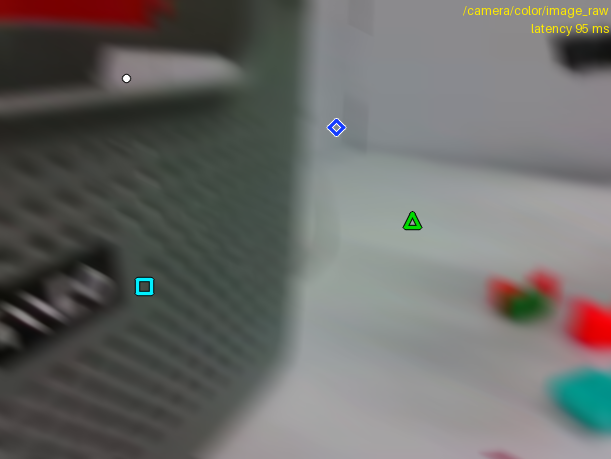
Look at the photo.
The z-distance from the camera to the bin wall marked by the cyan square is 7.7 inches.
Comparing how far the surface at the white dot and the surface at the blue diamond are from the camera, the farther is the surface at the blue diamond.
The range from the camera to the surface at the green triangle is 22.9 inches.
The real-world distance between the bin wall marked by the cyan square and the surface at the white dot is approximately 13.9 inches.
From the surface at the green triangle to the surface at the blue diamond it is 11.7 inches.
